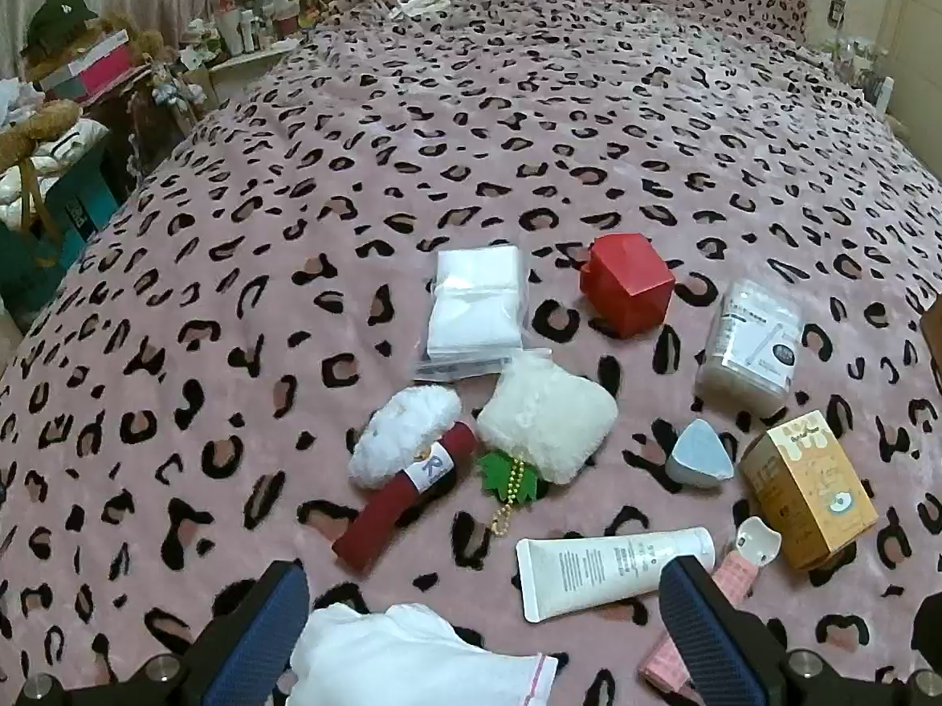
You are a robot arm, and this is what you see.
further back: the white cloth or the leopard-print bed cover: the leopard-print bed cover
breadth of the white packet: 0.059 metres
proximity winner the white tube vs the white packet: the white tube
